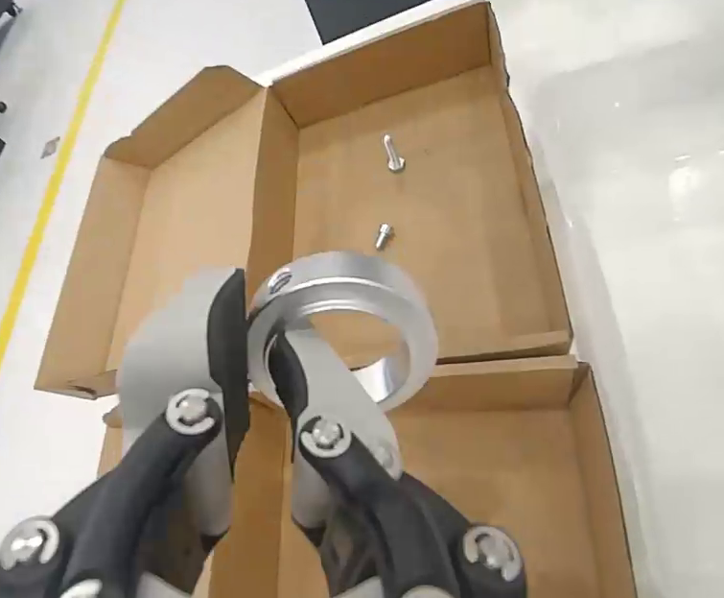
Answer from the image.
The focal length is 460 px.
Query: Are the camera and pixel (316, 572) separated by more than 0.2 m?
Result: yep
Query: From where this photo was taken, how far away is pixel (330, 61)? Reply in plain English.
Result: The depth is 0.452 m.
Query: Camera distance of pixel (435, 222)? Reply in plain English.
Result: About 0.410 m.
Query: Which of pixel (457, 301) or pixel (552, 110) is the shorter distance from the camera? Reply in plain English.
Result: Pixel (457, 301), by the look of it.
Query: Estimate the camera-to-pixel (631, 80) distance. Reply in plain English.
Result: The depth is 0.420 m.
